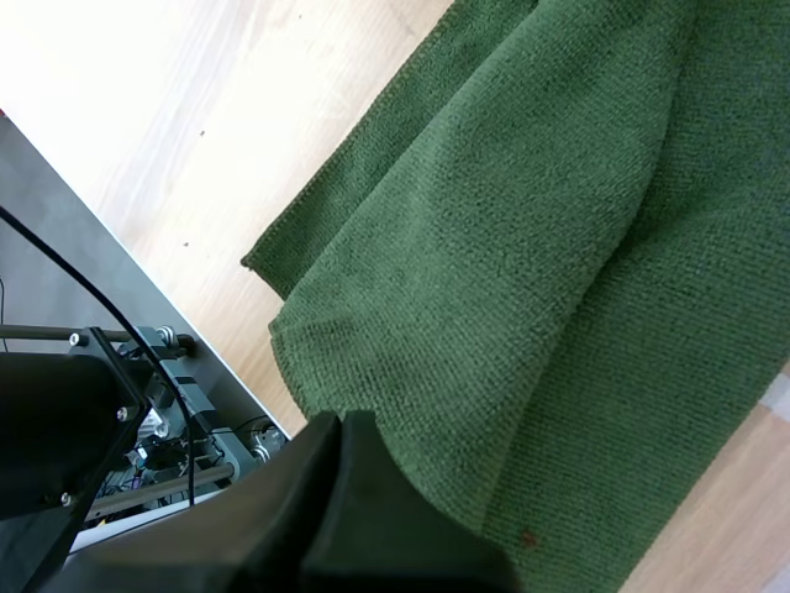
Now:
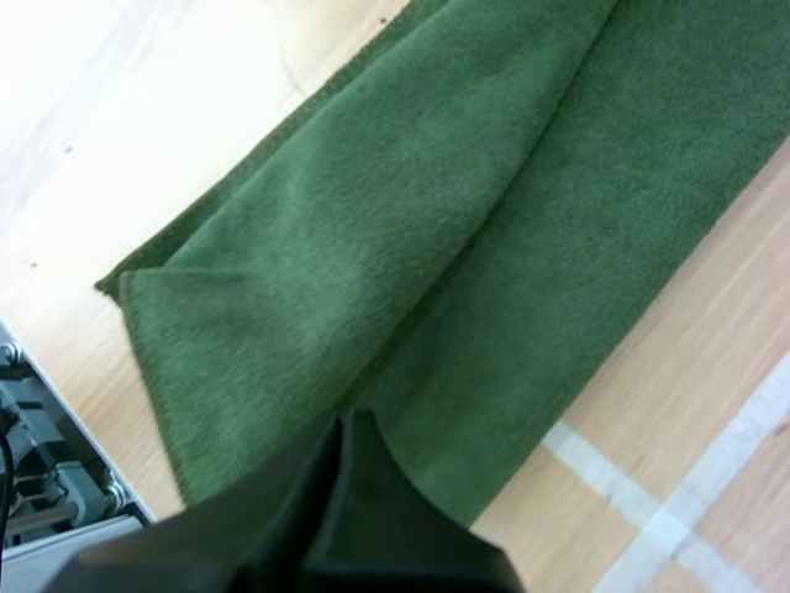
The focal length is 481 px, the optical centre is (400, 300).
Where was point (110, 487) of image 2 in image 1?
[256, 449]
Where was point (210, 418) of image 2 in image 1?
[367, 367]
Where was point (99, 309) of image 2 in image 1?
[246, 278]
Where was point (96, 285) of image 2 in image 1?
[242, 262]
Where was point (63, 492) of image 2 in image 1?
[220, 454]
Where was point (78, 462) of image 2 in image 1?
[229, 428]
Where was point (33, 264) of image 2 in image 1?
[186, 244]
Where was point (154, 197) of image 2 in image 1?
[283, 165]
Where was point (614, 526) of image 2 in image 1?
out of view
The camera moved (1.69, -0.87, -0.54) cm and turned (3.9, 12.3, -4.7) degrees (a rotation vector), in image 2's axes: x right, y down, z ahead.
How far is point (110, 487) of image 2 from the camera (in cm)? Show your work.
In image 1: (256, 449)
Lens distortion: small
Without the rotation = (256, 449) rotated by (-3.9, -12.3, 4.7) degrees = (113, 484)
Disparity in x = 113 - 110 = 3 px, too small to triangulate
Depth by eye ~ 86.3 cm
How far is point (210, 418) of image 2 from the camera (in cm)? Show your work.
In image 1: (367, 367)
Lens distortion: small
Without the rotation = (367, 367) rotated by (-3.9, -12.3, 4.7) degrees = (252, 397)
Disparity in x = 252 - 210 = 42 px
Pixels from centre = 252 - 400 = -148 px
Depth = (focal length * move right - pixels from centre * move ahead) / disparity = (481 * 1.69 - (-148) * (-0.54)) / 42 = (812.89 - 79.92) / 42 = 732.97 / 42 = 17.5 cm
